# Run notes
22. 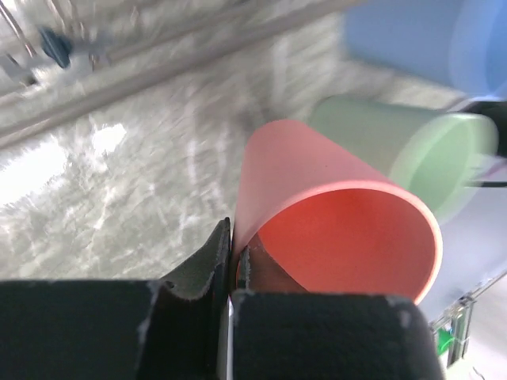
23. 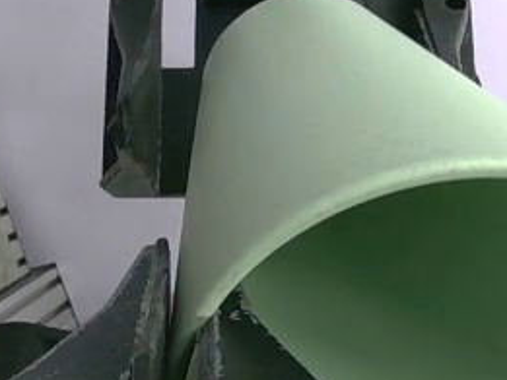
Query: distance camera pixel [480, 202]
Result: It's roughly 171 millimeters from the lens.
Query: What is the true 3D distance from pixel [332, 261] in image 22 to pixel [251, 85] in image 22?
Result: Roughly 166 millimeters in a straight line.
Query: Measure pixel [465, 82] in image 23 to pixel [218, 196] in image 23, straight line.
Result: Estimated: 50 millimeters.
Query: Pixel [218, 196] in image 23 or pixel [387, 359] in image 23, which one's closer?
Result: Looks like pixel [218, 196] in image 23.
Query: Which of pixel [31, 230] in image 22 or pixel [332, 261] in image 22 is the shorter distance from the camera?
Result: Should be pixel [332, 261] in image 22.
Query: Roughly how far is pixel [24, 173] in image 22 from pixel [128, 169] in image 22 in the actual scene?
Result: Around 69 millimeters.
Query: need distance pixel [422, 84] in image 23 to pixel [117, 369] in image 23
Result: I get 74 millimeters.
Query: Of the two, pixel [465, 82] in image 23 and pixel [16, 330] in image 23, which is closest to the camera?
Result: Pixel [465, 82] in image 23 sits closer.
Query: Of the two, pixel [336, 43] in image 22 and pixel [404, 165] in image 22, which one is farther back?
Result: Pixel [336, 43] in image 22 is farther.
